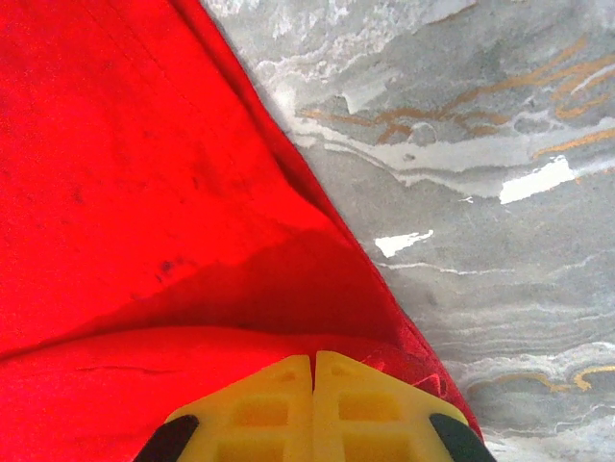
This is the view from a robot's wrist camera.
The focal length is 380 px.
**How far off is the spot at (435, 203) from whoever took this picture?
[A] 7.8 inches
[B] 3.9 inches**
B

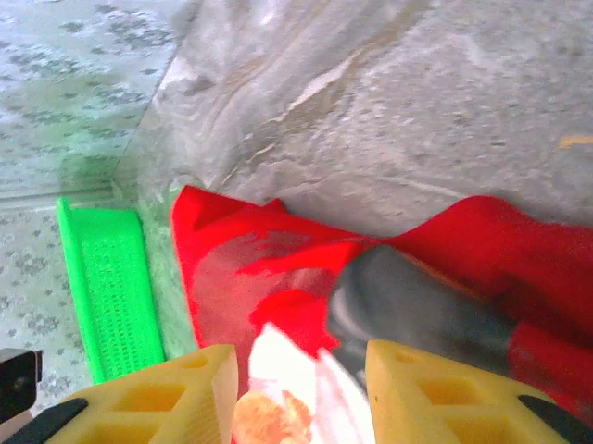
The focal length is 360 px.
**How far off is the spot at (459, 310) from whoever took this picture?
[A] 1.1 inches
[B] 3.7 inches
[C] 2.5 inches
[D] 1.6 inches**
B

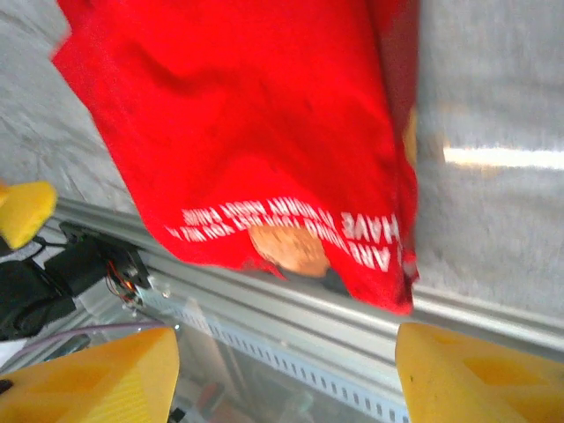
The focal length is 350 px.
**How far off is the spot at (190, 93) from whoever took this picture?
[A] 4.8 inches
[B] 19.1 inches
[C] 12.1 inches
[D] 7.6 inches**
D

